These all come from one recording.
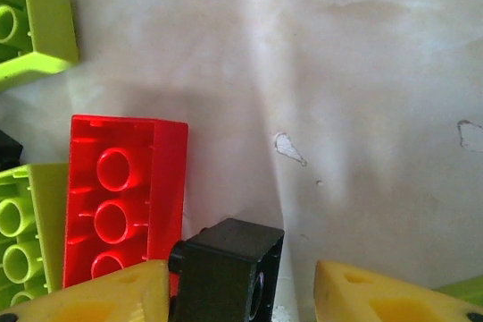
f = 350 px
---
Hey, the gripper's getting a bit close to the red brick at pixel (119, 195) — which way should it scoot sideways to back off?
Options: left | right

right

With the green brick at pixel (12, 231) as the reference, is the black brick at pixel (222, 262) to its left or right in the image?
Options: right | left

right

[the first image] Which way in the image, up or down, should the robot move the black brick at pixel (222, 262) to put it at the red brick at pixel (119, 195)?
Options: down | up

up

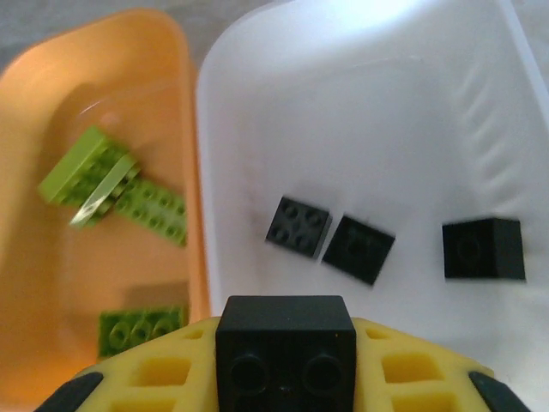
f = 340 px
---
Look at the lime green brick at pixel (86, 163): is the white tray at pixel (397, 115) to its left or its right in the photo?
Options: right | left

right

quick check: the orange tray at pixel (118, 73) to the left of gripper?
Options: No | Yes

Yes

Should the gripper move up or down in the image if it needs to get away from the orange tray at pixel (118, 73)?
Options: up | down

down

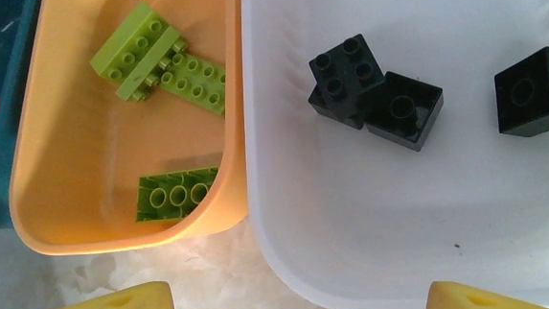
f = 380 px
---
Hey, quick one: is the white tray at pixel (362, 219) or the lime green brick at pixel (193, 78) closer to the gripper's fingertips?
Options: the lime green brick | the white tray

the white tray

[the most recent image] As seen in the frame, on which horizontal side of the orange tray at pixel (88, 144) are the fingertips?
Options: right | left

right

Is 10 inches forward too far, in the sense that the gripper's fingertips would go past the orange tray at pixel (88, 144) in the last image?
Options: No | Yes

Yes

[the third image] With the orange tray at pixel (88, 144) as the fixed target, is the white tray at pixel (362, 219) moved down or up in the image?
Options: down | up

up

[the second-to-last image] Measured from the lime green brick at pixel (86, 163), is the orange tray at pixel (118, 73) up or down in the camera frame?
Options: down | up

up

